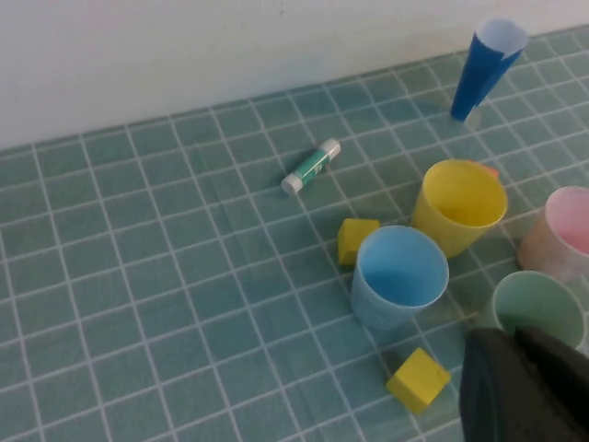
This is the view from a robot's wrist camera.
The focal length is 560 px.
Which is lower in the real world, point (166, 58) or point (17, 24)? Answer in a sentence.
It's point (166, 58).

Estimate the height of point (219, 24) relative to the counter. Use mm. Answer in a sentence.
Its height is 106 mm.

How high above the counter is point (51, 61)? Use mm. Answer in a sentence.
It's 98 mm up.

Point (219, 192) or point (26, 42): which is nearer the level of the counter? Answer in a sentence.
Point (219, 192) is lower.

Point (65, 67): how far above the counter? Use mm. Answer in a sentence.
Its height is 87 mm.

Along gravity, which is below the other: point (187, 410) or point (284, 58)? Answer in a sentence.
It's point (187, 410).

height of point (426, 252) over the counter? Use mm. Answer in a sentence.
It's 74 mm up.

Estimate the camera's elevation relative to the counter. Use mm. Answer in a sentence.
It's 485 mm up.

